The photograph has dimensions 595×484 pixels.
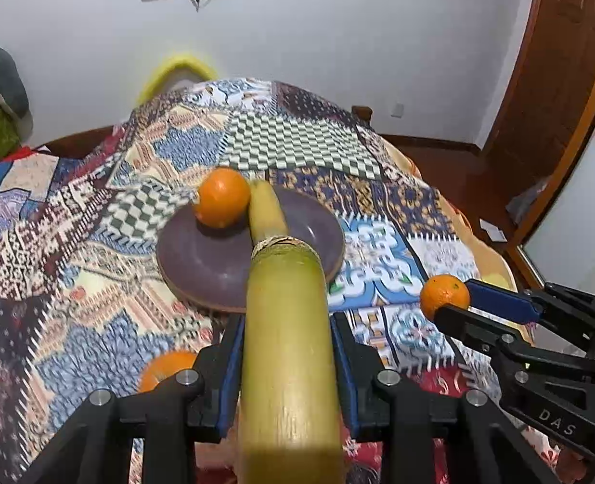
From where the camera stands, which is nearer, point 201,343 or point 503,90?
point 201,343

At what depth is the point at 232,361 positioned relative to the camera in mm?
87

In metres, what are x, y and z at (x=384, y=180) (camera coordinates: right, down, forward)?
(0.144, -0.101, 0.469)

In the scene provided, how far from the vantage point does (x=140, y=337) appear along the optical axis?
0.22m

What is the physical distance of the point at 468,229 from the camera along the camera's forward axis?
42.6 centimetres

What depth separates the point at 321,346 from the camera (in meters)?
0.09

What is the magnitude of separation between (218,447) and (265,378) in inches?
3.48

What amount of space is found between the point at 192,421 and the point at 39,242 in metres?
0.36

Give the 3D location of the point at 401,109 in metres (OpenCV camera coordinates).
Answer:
(0.650, -0.826, 1.639)

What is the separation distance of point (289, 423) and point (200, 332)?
0.588ft

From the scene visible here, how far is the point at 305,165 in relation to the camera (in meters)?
0.44

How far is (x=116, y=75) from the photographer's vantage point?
106.1 cm

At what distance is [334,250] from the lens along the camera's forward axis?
29.5 cm

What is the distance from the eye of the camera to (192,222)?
32.1cm

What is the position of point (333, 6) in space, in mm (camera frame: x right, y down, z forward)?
(182, -1139, 1096)

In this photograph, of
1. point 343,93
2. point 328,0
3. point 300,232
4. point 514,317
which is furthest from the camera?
point 343,93

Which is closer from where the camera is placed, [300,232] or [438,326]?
[438,326]

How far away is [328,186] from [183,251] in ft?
0.71

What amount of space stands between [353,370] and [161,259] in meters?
0.24

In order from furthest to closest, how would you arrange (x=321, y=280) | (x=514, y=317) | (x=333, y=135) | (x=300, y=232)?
1. (x=333, y=135)
2. (x=300, y=232)
3. (x=514, y=317)
4. (x=321, y=280)

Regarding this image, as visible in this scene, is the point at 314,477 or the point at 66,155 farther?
the point at 66,155

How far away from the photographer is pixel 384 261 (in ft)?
1.00

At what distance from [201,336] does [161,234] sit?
4.98 inches
